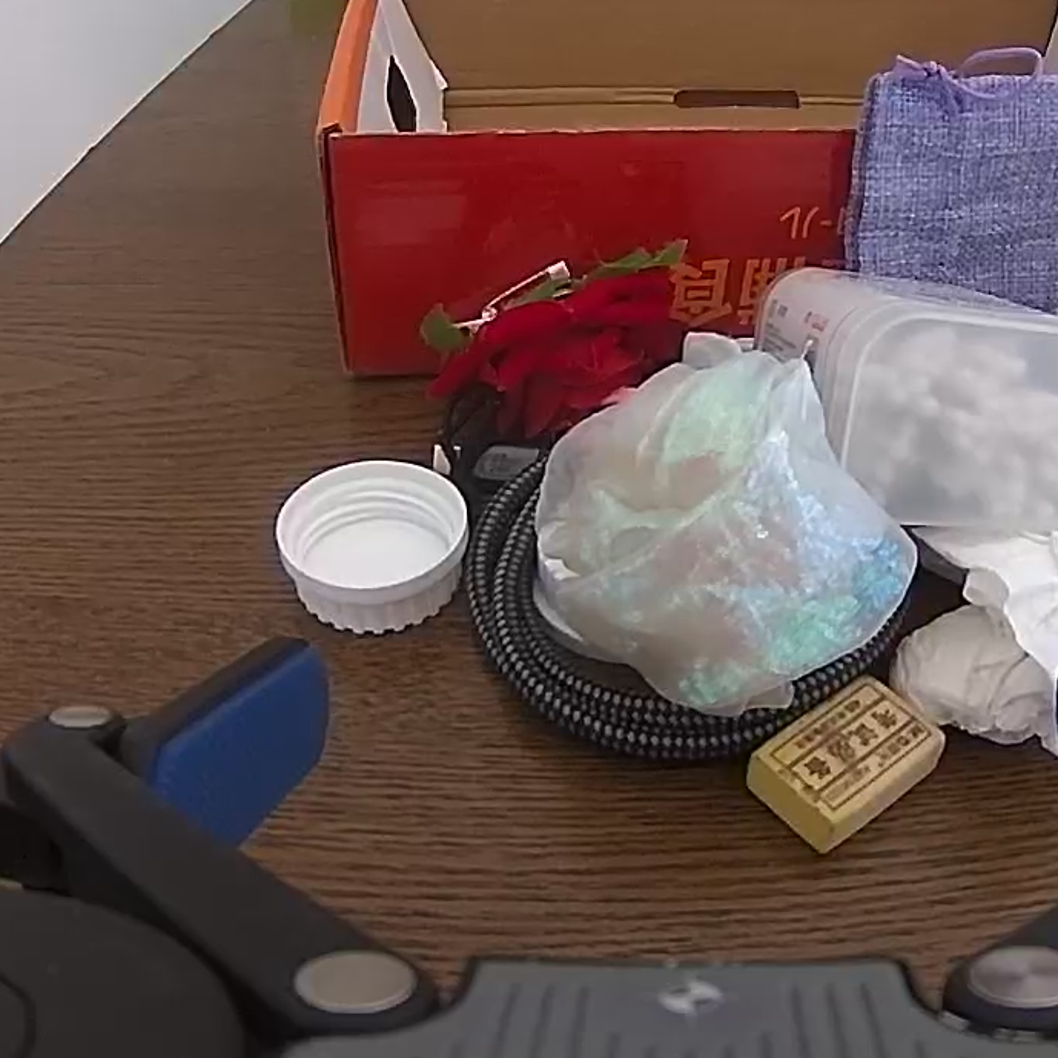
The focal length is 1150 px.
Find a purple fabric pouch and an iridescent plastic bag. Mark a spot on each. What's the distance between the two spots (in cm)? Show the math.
Purple fabric pouch: at (1006, 178), depth: about 28.9 cm
Iridescent plastic bag: at (716, 553), depth: about 18.2 cm
Difference across the image: about 11.0 cm
Depth difference = 28.9 - 18.2 = 10.7 cm
Distance = sqrt(difference across the image^2 + depth difference^2) = sqrt(11.0^2 + 10.7^2) = 15.3 cm
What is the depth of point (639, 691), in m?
0.206
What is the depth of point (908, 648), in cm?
21.4
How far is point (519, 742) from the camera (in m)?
0.210
